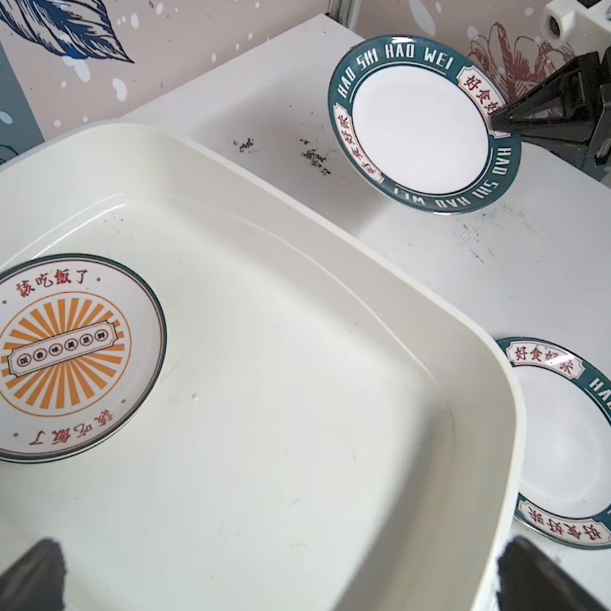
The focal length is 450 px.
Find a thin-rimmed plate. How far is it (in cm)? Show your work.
Location: (586, 489)
Edges: (570, 352), (591, 547)
Size in pixels = sqrt((591 - 570)^2 + (547 - 352)^2) = 196 px
Physical size ≈ 17.0 cm
Distance from the camera = focal length * physical size / size in pixels = 450 * 17.0 / 196 = 39.0 cm
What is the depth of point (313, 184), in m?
0.555
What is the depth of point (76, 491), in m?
0.347
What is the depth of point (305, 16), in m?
0.768
